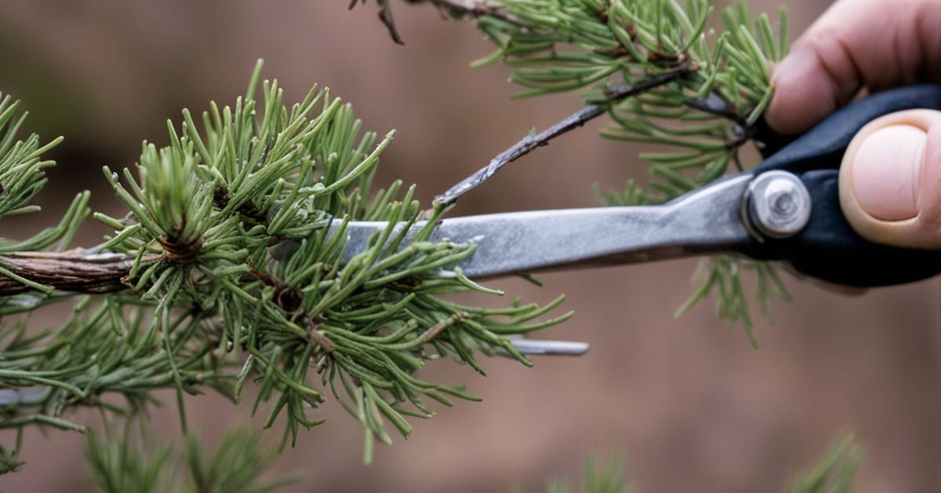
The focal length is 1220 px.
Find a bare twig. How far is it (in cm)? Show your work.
Pixel: (559, 130)
Opposite edges: (434, 198), (685, 62)
Size in pixels = √((685 − 434)² + (198 − 62)²) = 285 px
Actual size ≈ 4.1 cm
Depth = focal length × actual size / size in pixels = 1220 × 4.1 / 285 = 17.6 cm
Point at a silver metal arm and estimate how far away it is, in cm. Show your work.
Pixel: (589, 233)
Opposite edges: (346, 253), (742, 221)
Size in pixels = √((742 − 346)² + (253 − 221)²) = 397 px
Actual size ≈ 5.9 cm
Depth = focal length × actual size / size in pixels = 1220 × 5.9 / 397 = 18.1 cm
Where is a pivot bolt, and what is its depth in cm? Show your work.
Pixel: (778, 205)
Opposite edges: (767, 172), (790, 236)
Size in pixels = √((790 − 767)² + (236 − 172)²) = 68 px
Actual size ≈ 1.1 cm
Depth = focal length × actual size / size in pixels = 1220 × 1.1 / 68 = 19.7 cm
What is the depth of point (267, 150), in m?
0.160
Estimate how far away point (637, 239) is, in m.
0.186
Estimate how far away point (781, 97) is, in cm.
21.0
